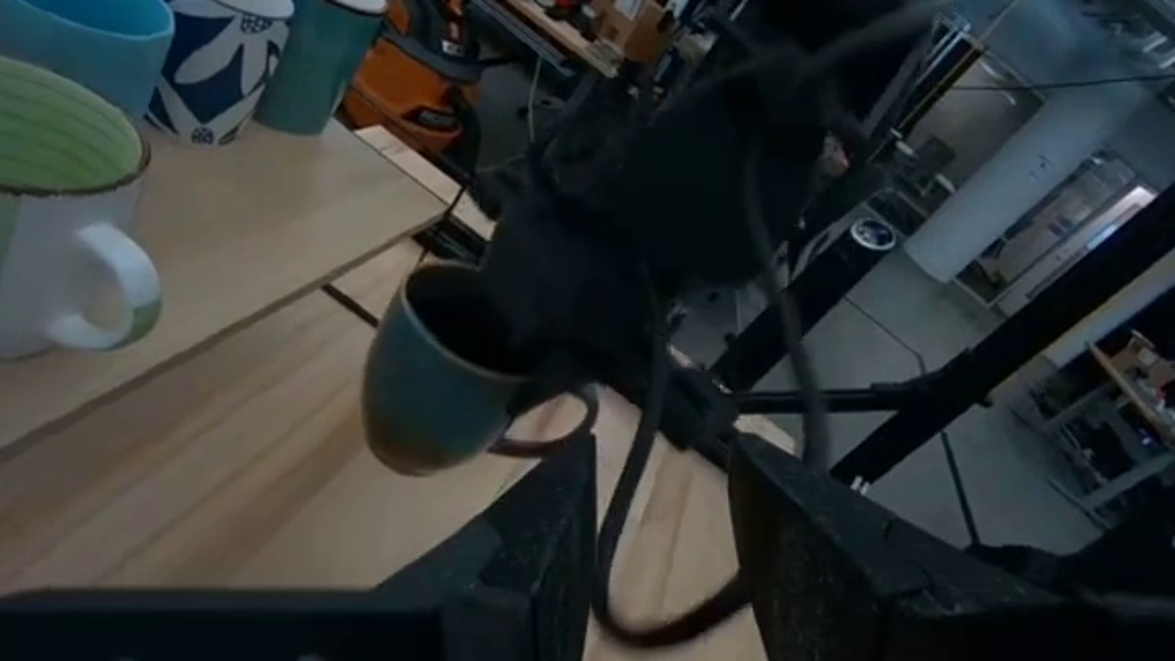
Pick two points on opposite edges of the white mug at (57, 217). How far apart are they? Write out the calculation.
True size ≈ 10.9 cm
Edges: (57, 76), (57, 345)
Size in the image = 345 - 76 = 269 px
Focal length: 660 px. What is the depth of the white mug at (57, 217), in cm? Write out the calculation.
Depth = focal length * true size / size in the image = 660 * 10.9 / 269 = 26.7 cm
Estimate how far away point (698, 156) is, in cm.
22.3
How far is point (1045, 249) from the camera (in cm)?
519.1
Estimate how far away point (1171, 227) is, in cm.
56.6
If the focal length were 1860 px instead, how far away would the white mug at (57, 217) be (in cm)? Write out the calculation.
Depth = focal length * true size / size in the image = 1860 * 10.9 / 269 = 75.4 cm
